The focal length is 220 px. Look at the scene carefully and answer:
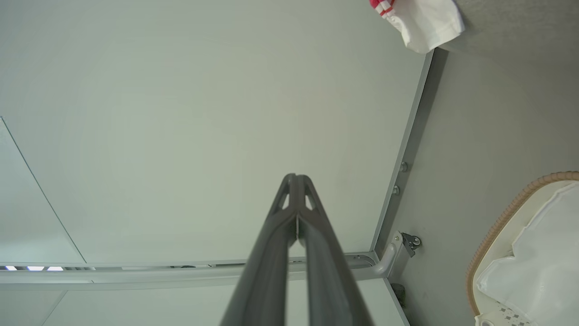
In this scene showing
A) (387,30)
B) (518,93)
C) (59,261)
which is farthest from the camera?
(59,261)

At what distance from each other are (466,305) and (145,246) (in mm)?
1042

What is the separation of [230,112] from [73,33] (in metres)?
0.404

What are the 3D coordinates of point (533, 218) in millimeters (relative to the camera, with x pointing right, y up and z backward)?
(353, -80, -300)

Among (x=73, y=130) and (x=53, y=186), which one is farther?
(x=53, y=186)

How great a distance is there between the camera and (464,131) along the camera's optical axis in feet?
1.812

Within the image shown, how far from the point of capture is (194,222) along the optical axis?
0.790 meters

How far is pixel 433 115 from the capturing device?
66.5 cm

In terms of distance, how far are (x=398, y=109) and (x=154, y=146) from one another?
28.45 inches

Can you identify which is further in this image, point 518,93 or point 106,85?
point 106,85

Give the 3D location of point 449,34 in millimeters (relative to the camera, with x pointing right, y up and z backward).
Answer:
(167, 134, -223)

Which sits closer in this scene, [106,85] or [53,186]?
[106,85]

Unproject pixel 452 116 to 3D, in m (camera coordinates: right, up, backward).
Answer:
(0.445, 0.128, -0.592)

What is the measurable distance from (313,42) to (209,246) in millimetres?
789

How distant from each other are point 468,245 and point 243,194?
0.650 meters

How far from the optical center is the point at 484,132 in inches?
19.57

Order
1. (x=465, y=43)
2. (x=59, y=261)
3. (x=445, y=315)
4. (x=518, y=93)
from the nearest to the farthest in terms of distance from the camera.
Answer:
(x=465, y=43) < (x=518, y=93) < (x=445, y=315) < (x=59, y=261)

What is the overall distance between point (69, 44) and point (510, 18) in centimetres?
79.6

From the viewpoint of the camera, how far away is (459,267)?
0.567m

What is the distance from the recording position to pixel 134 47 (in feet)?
1.715

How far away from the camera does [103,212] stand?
2.400 ft

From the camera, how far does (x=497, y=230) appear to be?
1.069 ft

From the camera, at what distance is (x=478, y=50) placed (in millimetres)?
237
